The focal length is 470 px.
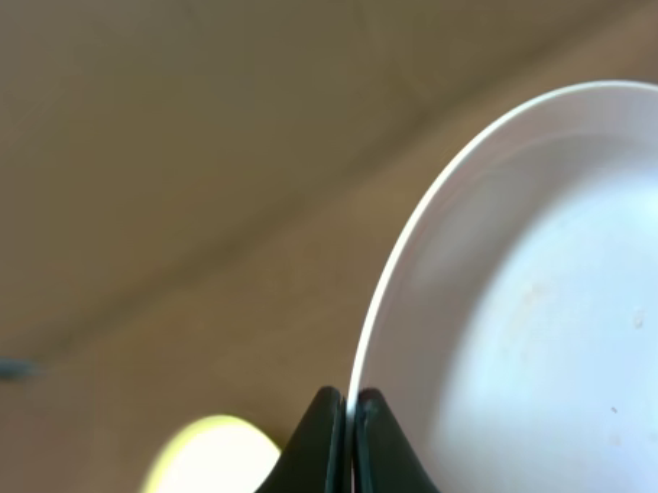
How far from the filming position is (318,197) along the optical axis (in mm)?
547

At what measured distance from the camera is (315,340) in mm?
474

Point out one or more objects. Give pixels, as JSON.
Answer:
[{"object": "white plate", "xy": [608, 301]}]

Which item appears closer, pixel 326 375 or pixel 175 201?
pixel 326 375

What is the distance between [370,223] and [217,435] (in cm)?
26.5

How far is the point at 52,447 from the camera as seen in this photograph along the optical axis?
2.263 ft

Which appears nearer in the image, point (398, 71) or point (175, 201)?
point (398, 71)

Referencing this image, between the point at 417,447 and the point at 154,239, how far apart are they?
1.680ft

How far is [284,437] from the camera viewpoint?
0.445 metres

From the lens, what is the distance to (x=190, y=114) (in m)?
0.439

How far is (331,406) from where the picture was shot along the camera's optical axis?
82 millimetres

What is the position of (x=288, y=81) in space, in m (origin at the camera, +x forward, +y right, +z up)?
(0.425, -0.036, 0.149)

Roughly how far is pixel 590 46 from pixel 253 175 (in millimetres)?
356

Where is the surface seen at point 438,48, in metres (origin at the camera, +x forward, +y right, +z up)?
(0.418, 0.100, 0.179)

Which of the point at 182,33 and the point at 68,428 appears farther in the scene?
the point at 68,428

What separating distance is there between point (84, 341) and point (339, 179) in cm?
50.6

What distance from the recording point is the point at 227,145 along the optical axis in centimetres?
47.2

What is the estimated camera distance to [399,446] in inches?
2.71
